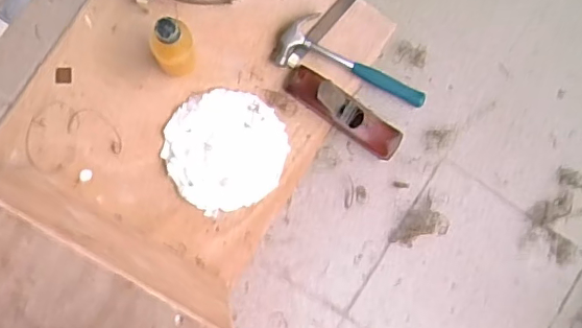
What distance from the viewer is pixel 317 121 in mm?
901

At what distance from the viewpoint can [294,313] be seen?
0.890 meters

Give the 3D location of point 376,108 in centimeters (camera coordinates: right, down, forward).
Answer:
(13.4, -8.8, 92.0)

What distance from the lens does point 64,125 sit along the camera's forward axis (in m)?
0.850

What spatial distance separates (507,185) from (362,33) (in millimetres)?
333

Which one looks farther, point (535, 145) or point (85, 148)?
point (535, 145)

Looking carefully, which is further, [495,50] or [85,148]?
[495,50]

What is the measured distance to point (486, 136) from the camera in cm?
93.7

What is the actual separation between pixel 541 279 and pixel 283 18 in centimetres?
58.2

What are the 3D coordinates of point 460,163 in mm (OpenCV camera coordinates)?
(269, -1, 929)

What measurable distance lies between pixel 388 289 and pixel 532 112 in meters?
0.371

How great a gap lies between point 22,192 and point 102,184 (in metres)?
0.239

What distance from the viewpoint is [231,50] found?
888 millimetres

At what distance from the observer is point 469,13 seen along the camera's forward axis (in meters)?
0.941

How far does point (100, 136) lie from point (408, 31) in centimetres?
49.8

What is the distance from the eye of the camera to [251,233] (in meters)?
0.886

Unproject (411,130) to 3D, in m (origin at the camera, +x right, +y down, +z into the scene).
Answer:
(0.190, -0.053, 0.921)

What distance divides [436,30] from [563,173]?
308 millimetres

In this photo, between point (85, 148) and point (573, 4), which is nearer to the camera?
point (85, 148)

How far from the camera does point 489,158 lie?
93.4 centimetres

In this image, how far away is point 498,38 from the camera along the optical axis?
952 millimetres
